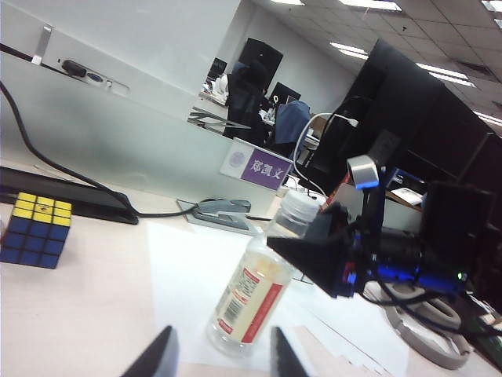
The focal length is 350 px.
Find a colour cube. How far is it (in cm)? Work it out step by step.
Position in the image: (35, 235)
Endpoints: (28, 265), (44, 197)
Apparent size = √((44 - 28)² + (265 - 197)²) = 70 px
True size ≈ 7.8 cm
Distance from the camera = focal length × true size / apparent size = 350 × 7.8 / 70 = 39.0 cm
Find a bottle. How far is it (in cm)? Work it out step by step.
Position in the image: (262, 276)
Endpoints: (224, 352), (303, 194)
Apparent size = √((303 - 224)² + (352 - 194)²) = 177 px
True size ≈ 20.7 cm
Distance from the camera = focal length × true size / apparent size = 350 × 20.7 / 177 = 40.9 cm
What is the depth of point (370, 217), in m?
0.37
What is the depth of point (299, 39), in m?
6.73
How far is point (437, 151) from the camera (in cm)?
136.7
